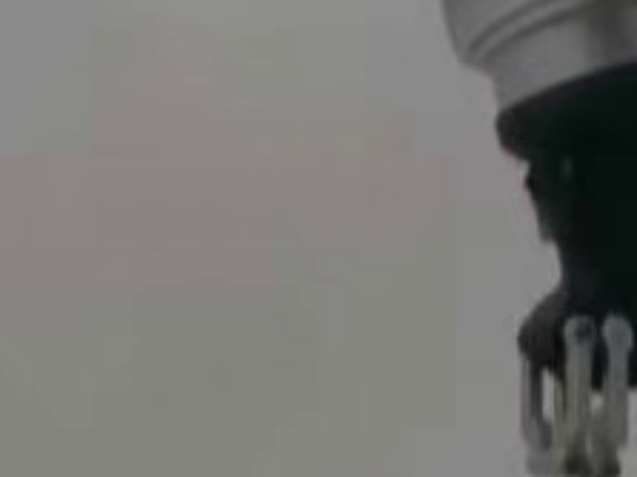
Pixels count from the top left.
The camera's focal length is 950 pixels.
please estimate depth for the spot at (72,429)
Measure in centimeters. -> Maybe 65.2cm.
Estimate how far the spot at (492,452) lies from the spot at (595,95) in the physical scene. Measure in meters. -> Straight line: 0.495m.
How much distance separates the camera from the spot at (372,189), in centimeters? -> I'd estimate 78.9cm.
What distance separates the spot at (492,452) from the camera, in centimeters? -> It's roughly 80.8cm from the lens.
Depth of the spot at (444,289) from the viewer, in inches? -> It's 32.1in away.
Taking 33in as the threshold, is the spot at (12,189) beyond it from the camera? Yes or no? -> No
